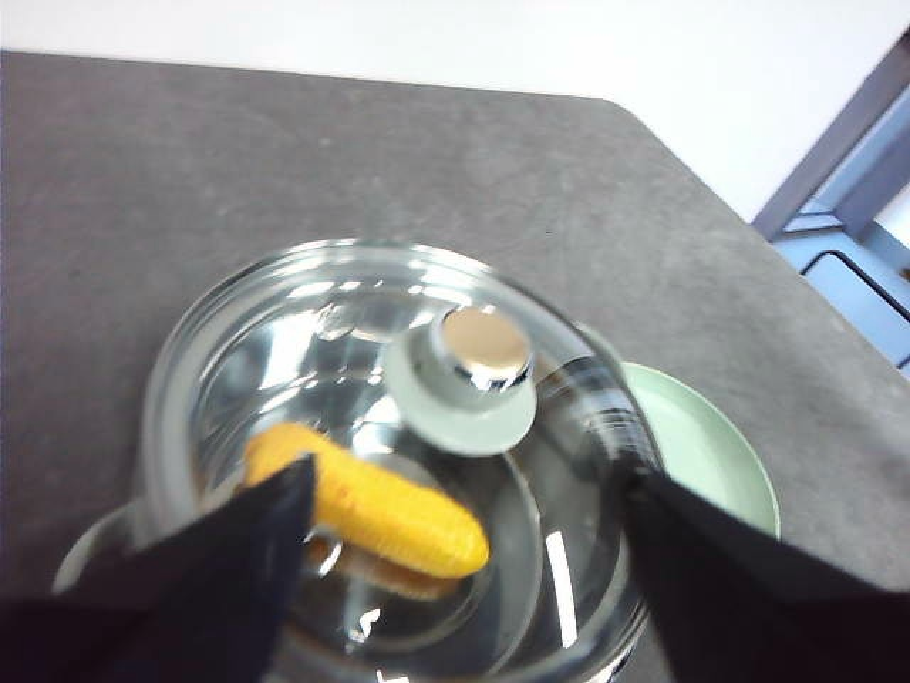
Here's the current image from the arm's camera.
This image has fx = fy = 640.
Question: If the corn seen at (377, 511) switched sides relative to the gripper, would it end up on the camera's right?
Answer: yes

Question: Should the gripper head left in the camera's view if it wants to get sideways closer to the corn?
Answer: yes

